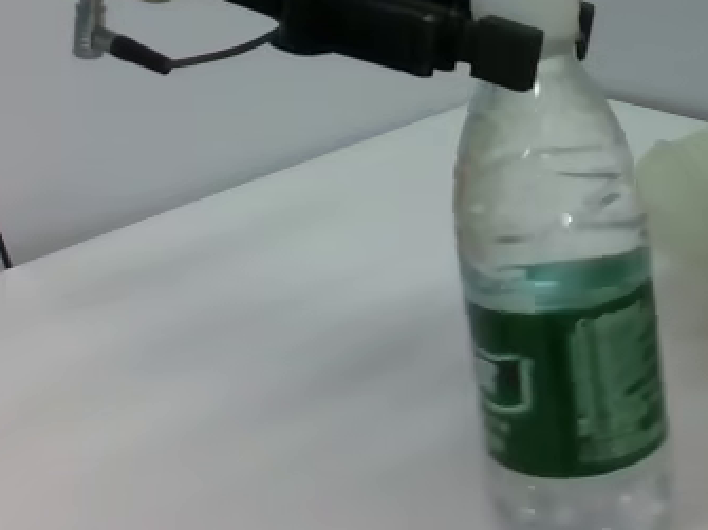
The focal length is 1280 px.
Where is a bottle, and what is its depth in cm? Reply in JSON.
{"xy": [554, 252], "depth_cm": 37.8}
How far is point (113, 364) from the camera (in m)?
0.651
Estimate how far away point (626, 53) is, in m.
0.880
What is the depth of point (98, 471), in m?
0.541
